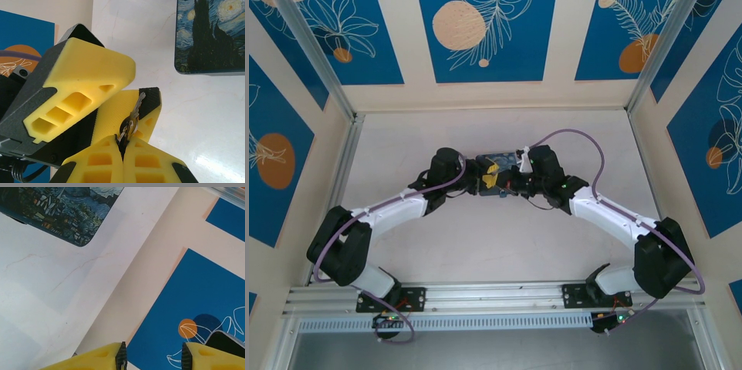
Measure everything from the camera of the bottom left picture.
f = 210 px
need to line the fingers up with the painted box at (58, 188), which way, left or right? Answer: Left.
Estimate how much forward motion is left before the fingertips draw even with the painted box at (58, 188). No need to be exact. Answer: 0.08 m.
